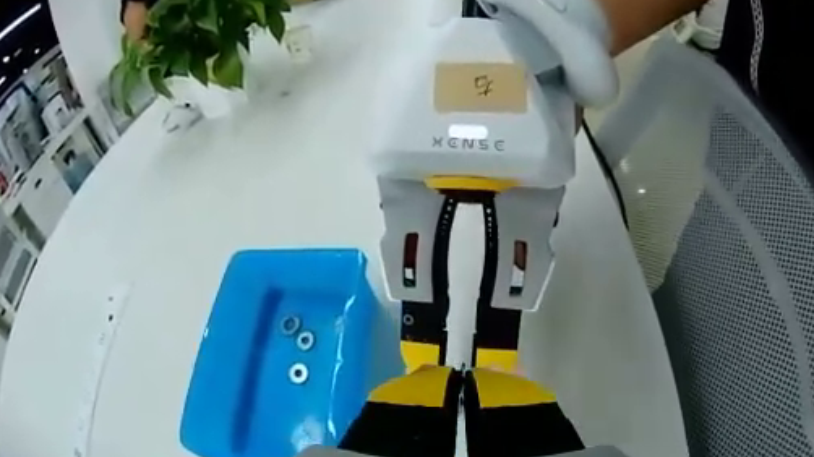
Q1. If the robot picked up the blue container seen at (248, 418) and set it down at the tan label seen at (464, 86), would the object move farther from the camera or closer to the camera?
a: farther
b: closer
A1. b

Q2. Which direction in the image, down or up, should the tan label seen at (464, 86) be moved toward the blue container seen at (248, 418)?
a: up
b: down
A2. b

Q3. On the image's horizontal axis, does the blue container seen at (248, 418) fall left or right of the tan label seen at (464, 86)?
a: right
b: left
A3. b

